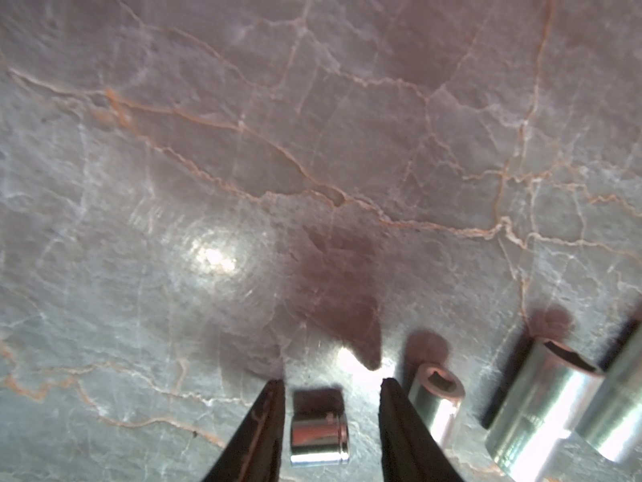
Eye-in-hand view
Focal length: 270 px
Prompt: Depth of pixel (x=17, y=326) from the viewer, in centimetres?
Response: Roughly 9.7 cm

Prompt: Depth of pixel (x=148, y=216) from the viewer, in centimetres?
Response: Roughly 8.7 cm

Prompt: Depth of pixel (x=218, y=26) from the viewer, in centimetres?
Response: Roughly 7.4 cm

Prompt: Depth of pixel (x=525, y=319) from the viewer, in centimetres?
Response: Roughly 9.8 cm

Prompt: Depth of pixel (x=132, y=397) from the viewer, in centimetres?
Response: Roughly 10.5 cm

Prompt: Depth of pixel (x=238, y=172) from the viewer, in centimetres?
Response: Roughly 8.4 cm

